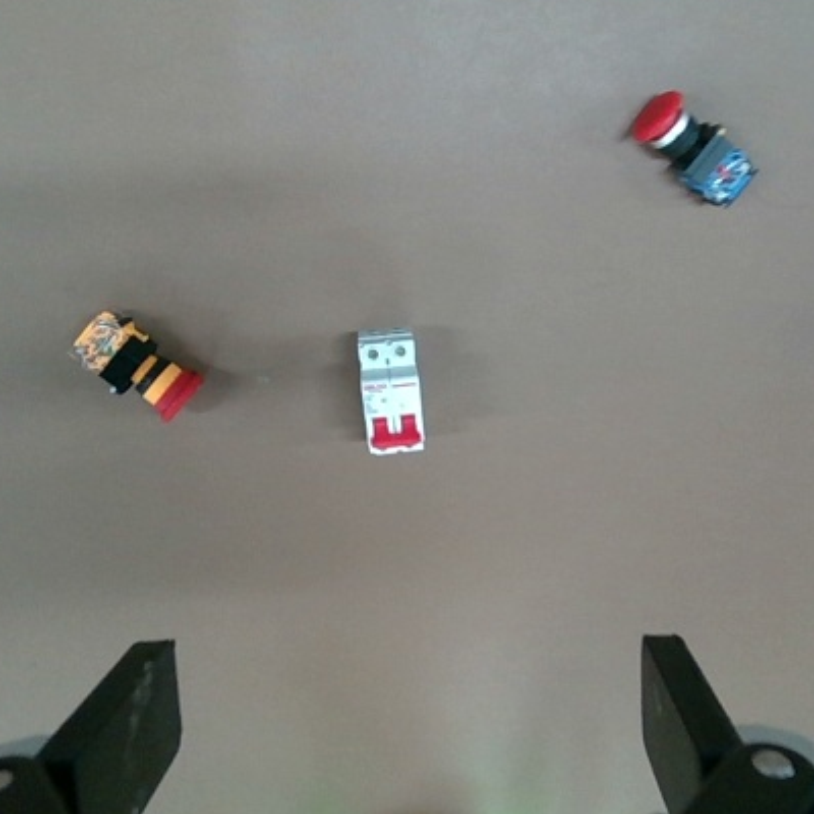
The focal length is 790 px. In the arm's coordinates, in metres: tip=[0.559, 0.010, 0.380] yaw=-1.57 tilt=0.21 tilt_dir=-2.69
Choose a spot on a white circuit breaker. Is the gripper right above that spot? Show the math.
White circuit breaker: at (387, 351)
Spot straight below the gripper: (386, 281)
Error right in the picture: about -0.001 m
Error up in the picture: about -0.036 m
Picture right, in the arm's axes = (cos(yaw), sin(yaw)) = (cos(-1.57), sin(-1.57)) = (0.001, -1.000)
Picture up, in the arm's axes = (-sin(yaw), cos(yaw)) = (1.000, 0.001)
Move = error right * picture right + error up * picture up = -0.001 * (0.001, -1.000) + (-0.036) * (1.000, 0.001) = (-0.036, 0.001) m
Goal = tip + move = (0.559, 0.010) + (-0.036, 0.001) = (0.523, 0.011) m
Distance to move = sqrt((-0.036)^2 + 0.001^2) = 0.036 m
Lined up (within 0.02 m)? 0.036 >= 0.02, so no
